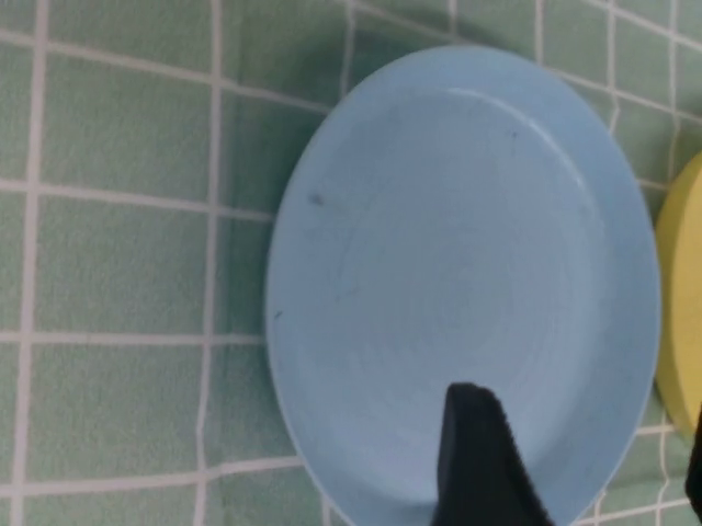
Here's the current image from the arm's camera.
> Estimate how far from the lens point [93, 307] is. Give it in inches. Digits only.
7.7
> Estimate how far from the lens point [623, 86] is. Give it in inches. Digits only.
12.5
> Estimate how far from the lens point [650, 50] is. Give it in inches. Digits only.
12.8
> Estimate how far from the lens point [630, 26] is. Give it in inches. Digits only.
12.6
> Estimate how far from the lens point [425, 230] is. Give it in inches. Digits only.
10.4
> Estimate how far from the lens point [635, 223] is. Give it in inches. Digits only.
11.8
